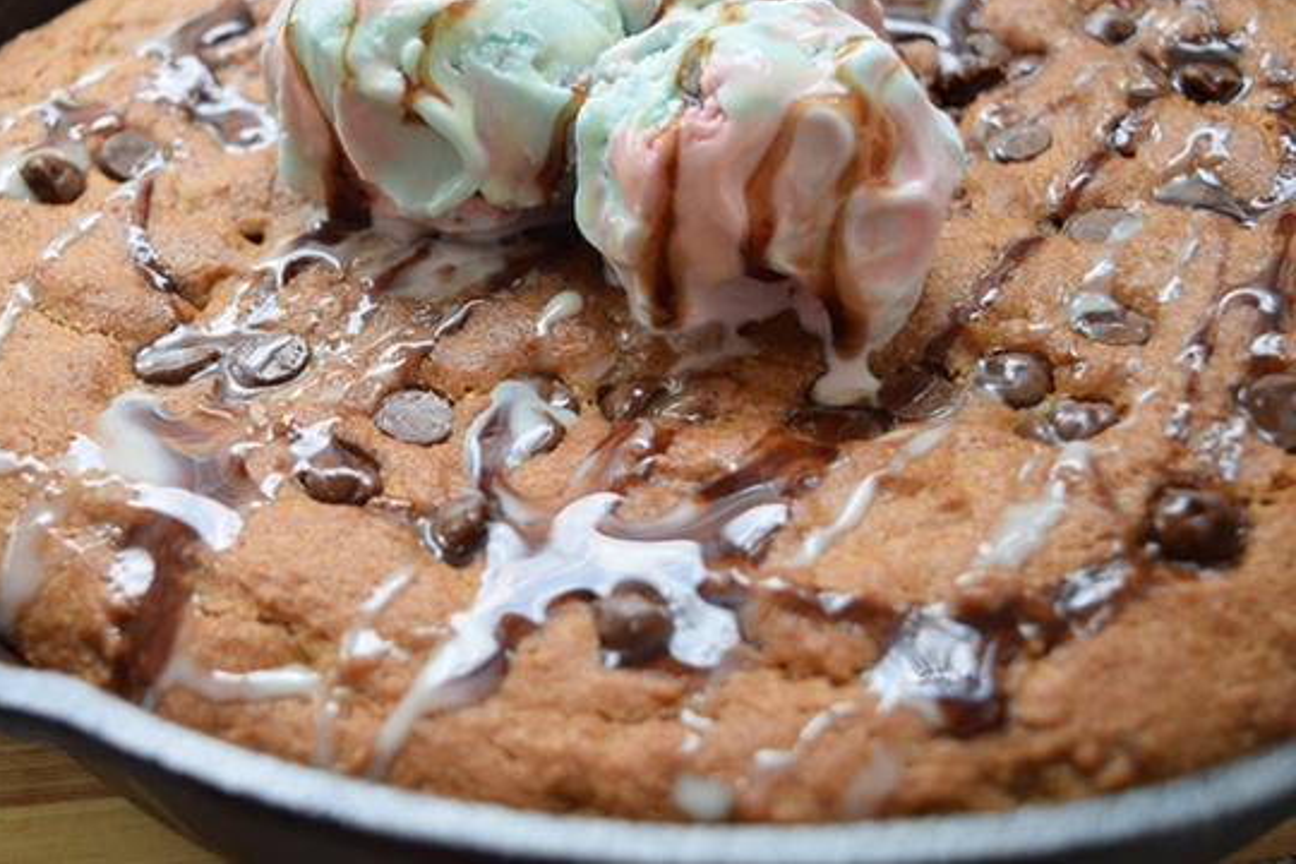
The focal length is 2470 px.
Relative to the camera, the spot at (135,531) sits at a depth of 31.7 cm.
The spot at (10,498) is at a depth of 32.5 cm.
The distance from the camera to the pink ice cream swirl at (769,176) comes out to 31.1 cm.
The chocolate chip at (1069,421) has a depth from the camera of 31.4 cm.
